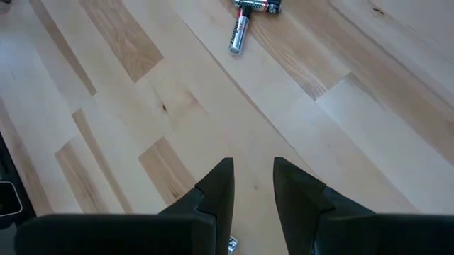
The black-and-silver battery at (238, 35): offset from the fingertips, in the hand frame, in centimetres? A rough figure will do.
0 cm left, 6 cm up and 15 cm forward in the hand's frame.

